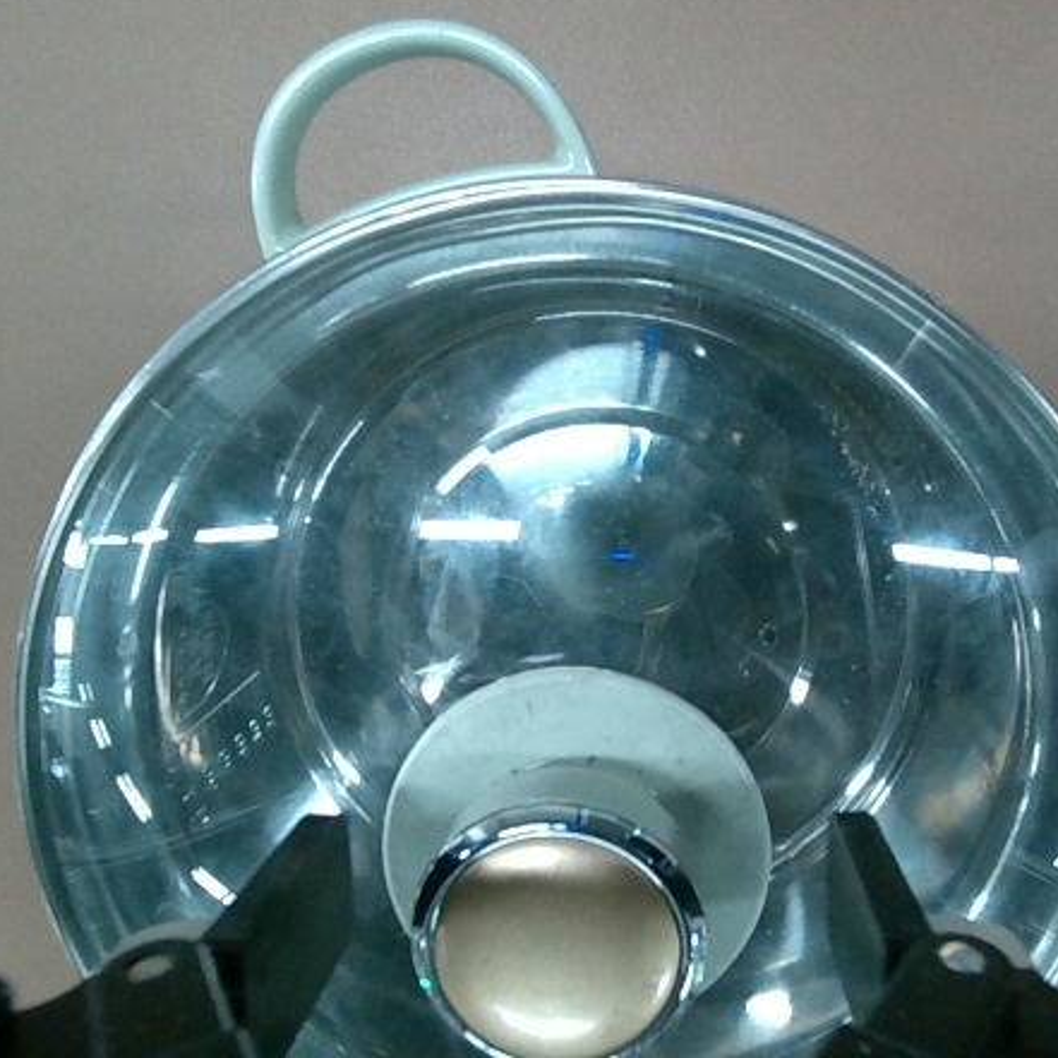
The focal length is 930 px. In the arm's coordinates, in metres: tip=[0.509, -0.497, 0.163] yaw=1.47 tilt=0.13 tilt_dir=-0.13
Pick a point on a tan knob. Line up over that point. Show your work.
Tan knob: at (555, 953)
Going straight down, the gripper lands at: (589, 844)
Gap right in the picture ≈ -0.004 m
Gap up in the picture ≈ -0.002 m
Picture right, in the arm's axes = (cos(yaw), sin(yaw)) = (cos(1.47), sin(1.47)) = (0.101, 0.995)
Picture up, in the arm's axes = (-sin(yaw), cos(yaw)) = (-0.995, 0.101)
Move = gap right · picture right + gap up · picture up = -0.004 · (0.101, 0.995) + (-0.002) · (-0.995, 0.101) = (0.002, -0.004) m
Goal = tip + move = (0.509, -0.497) + (0.002, -0.004) = (0.511, -0.501) m
Length of the move = √(0.002² + (-0.004)²) = 0.004 m
Already lined up (within 0.02 m)? 0.004 < 0.02, so yes
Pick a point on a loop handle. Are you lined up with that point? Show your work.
Loop handle: at (418, 92)
Going straight down, the gripper lands at: (589, 844)
Gap right in the picture ≈ -0.062 m
Gap up in the picture ≈ 0.160 m
Picture right, in the arm's axes = (cos(yaw), sin(yaw)) = (cos(1.47), sin(1.47)) = (0.101, 0.995)
Picture up, in the arm's axes = (-sin(yaw), cos(yaw)) = (-0.995, 0.101)
Move = gap right · picture right + gap up · picture up = -0.062 · (0.101, 0.995) + 0.160 · (-0.995, 0.101) = (-0.165, -0.046) m
Goal = tip + move = (0.509, -0.497) + (-0.165, -0.046) = (0.344, -0.543) m
Length of the move = √((-0.165)² + (-0.046)²) = 0.171 m
Lined up (within 0.02 m)? 0.171 ≥ 0.02, so no
